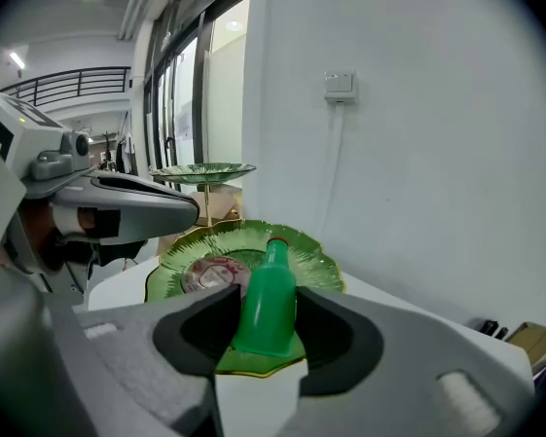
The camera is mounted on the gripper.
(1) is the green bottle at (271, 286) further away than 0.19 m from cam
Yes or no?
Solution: no
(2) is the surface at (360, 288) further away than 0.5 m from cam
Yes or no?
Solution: no
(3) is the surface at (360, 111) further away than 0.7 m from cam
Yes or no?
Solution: no
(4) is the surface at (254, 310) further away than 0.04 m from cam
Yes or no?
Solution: yes
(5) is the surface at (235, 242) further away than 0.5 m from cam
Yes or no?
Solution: no
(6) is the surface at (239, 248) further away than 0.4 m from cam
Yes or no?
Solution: no
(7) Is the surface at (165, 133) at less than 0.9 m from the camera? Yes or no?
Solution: no
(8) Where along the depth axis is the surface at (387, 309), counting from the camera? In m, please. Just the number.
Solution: 0.062
